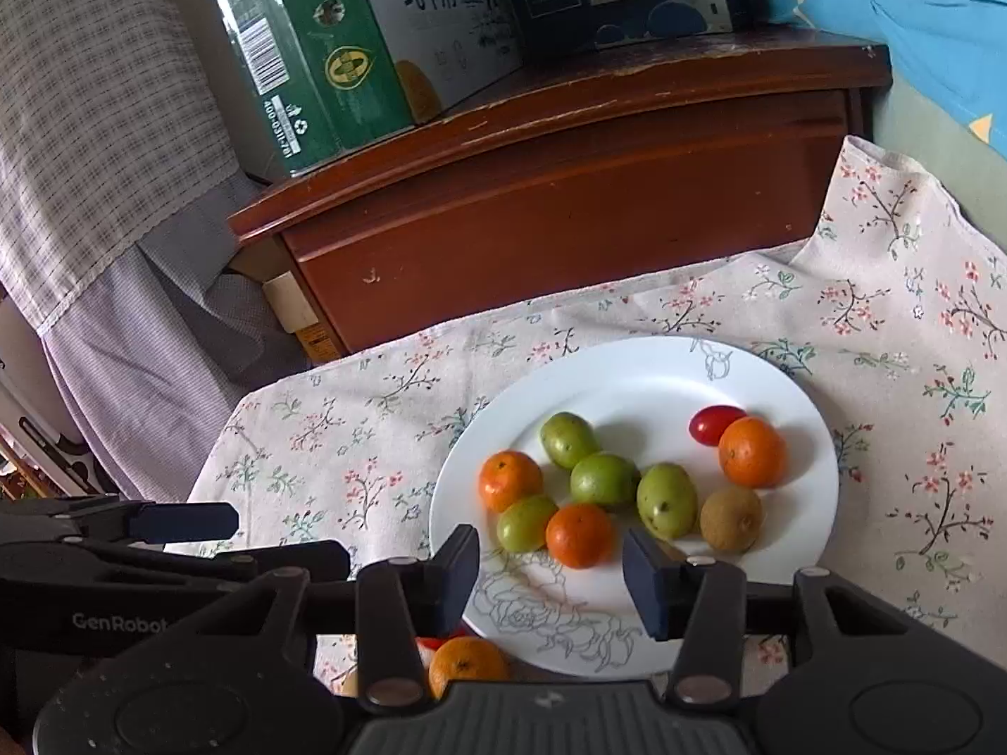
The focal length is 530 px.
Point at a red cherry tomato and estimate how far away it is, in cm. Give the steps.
Position in the image: (709, 422)
Edge pixels: (696, 440), (730, 405)
Size in the image = sqrt((730 - 696)**2 + (440 - 405)**2) = 49 px
Actual size ~ 2.4 cm
Distance from the camera = focal length * actual size / size in the image = 530 * 2.4 / 49 = 26.0 cm
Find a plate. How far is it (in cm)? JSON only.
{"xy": [560, 619], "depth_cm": 21.0}
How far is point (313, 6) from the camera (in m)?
0.23
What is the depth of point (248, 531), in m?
0.32
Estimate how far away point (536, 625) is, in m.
0.21
